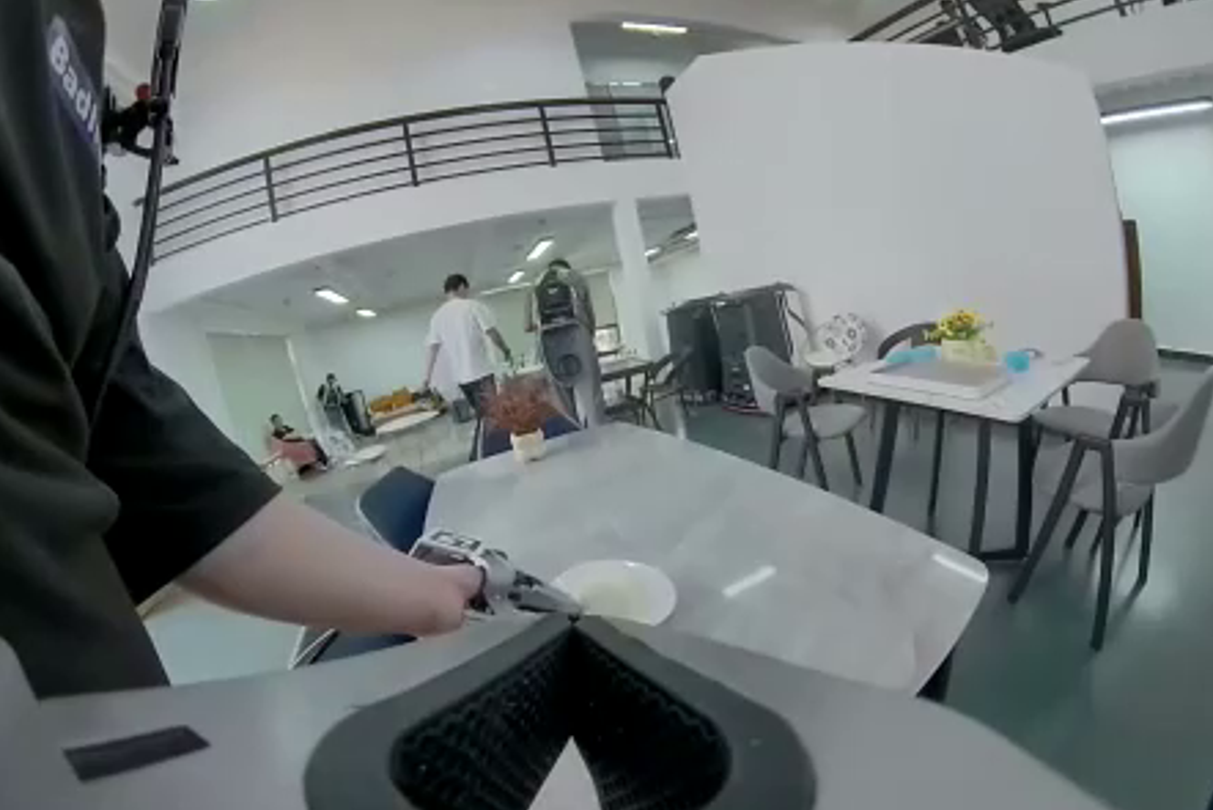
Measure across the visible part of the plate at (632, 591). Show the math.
Actual size ≈ 14.1 cm
Opposite edges: (558, 579), (677, 599)
Apparent size = √((677 - 558)² + (599 - 579)²) = 121 px
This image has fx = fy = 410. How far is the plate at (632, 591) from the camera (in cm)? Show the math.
Distance = focal length × actual size / apparent size = 410 × 14.1 / 121 = 47.8 cm
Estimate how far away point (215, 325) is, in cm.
440.1
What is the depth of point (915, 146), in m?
2.019
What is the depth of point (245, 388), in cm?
521.8
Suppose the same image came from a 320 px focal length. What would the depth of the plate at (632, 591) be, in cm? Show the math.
Distance = focal length × actual size / apparent size = 320 × 14.1 / 121 = 37.3 cm
